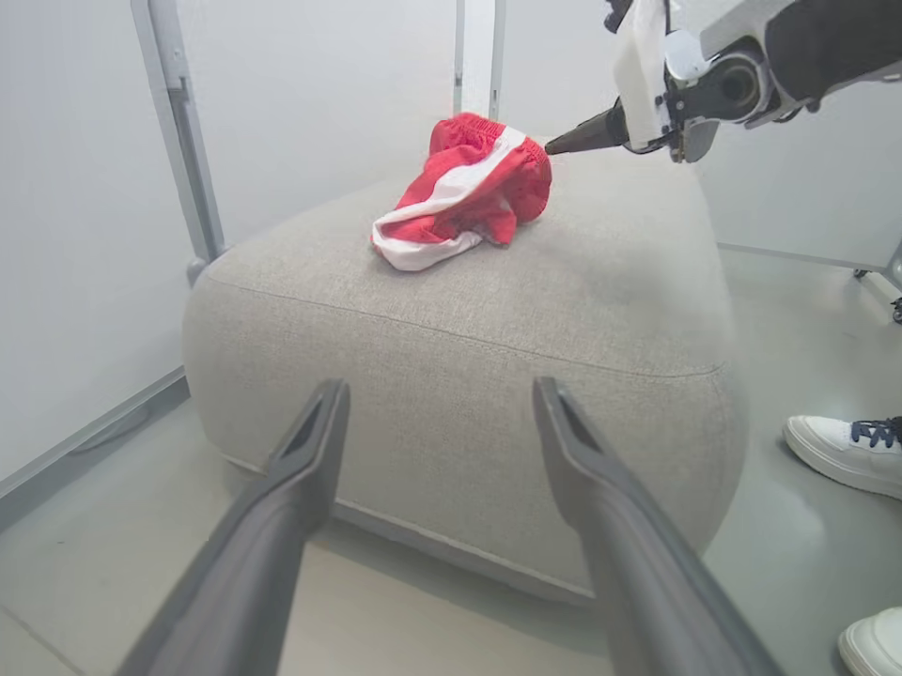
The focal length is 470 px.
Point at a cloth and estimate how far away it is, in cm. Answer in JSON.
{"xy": [480, 189], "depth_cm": 39.9}
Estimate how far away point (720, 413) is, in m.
0.329
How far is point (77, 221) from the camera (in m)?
0.573
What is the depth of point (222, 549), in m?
0.064
